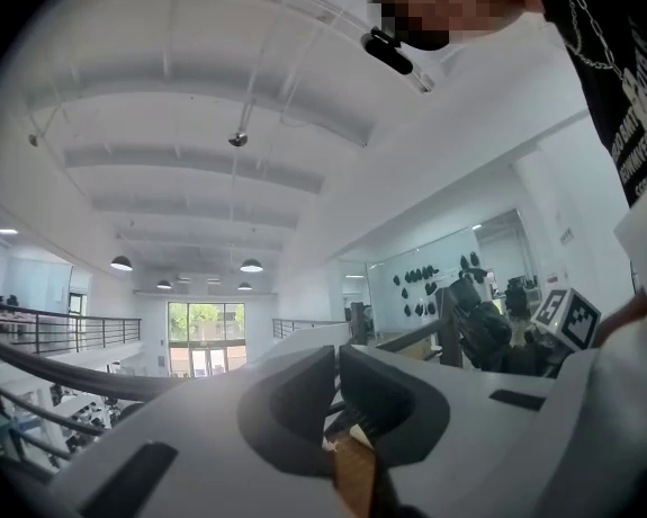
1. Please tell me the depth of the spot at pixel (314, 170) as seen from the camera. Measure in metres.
Approximately 3.05 m.
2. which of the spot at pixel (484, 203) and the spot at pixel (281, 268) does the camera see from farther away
the spot at pixel (281, 268)
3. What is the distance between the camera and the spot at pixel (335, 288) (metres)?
It's roughly 3.57 m from the lens.
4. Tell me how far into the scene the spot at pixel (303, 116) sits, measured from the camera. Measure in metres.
The camera is 1.81 m from the spot at pixel (303, 116).
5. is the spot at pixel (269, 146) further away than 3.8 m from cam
No
